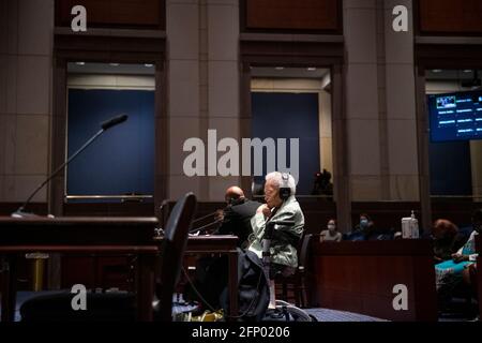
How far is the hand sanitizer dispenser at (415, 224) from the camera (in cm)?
571.9
